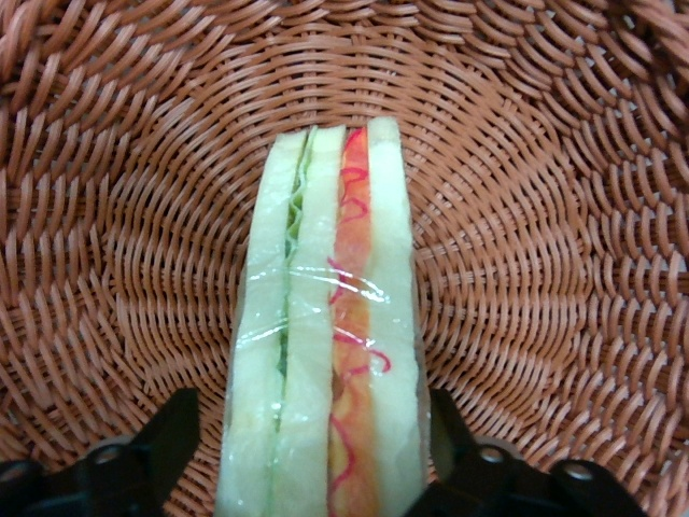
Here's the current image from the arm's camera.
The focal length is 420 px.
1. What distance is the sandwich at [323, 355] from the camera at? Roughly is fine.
11 centimeters.
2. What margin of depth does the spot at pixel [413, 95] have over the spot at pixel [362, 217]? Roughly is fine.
4 centimeters.
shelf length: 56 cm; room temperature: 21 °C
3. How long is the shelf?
The shelf is 56 cm long.
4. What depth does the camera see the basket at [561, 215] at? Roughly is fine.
17 centimeters.
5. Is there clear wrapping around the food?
Yes, there is.
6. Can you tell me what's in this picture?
A clear-wrapped sandwich with green and orange-red layers is in a brown woven basket, with two black gripper fingers at the bottom of the view.
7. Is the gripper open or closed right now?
It's open.
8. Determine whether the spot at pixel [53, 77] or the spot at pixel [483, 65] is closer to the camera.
The spot at pixel [53, 77].
